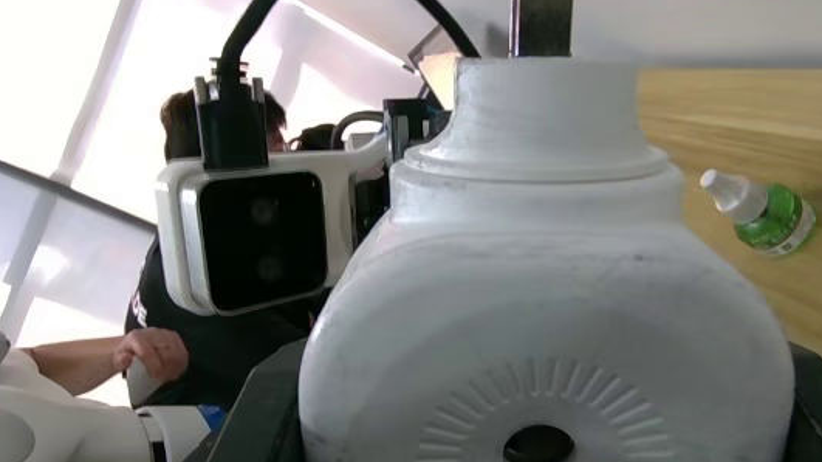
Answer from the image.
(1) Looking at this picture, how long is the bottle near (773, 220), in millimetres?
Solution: 80 millimetres.
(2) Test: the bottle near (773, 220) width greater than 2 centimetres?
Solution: Yep.
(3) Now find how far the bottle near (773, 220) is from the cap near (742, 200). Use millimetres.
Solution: 25 millimetres.
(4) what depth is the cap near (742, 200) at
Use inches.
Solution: 16 inches.
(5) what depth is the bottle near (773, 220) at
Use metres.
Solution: 0.40 metres.
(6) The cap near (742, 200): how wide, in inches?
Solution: 1 inch.
